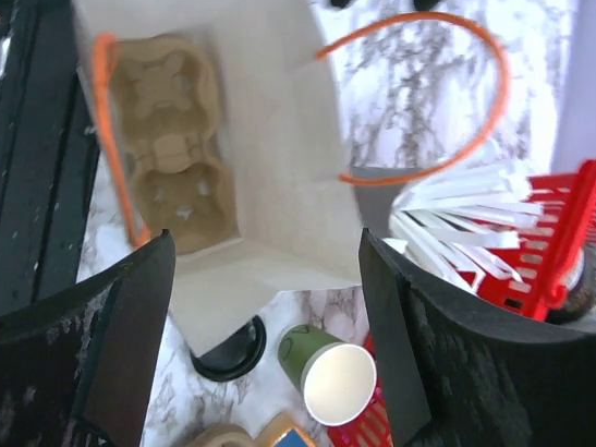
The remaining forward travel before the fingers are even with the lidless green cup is 6 centimeters.
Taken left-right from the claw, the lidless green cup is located 6 centimeters right.
